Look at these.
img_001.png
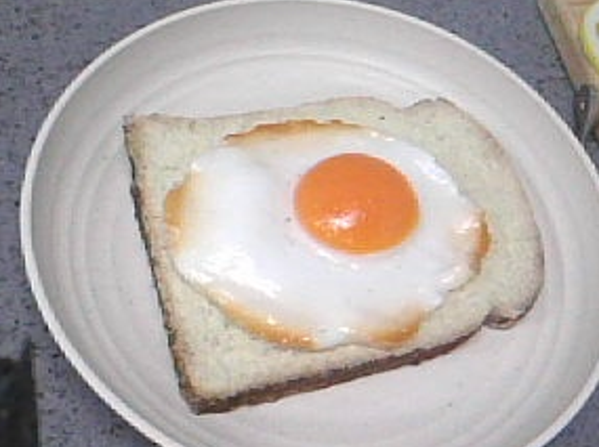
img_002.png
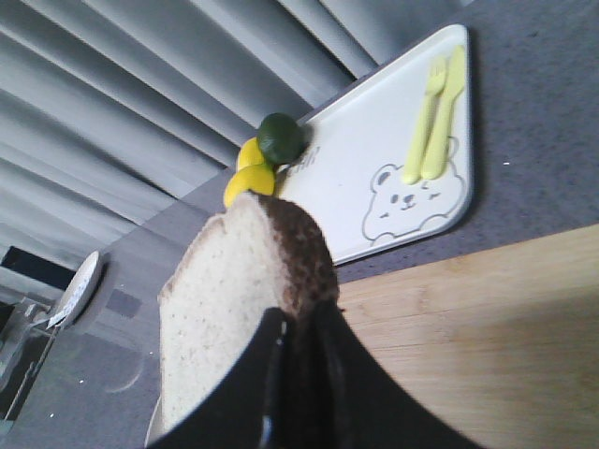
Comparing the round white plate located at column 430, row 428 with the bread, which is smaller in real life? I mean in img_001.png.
The bread
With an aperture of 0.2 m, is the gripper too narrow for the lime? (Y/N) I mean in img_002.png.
N
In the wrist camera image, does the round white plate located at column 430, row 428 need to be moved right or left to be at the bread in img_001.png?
Left
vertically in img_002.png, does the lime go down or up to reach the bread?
Down
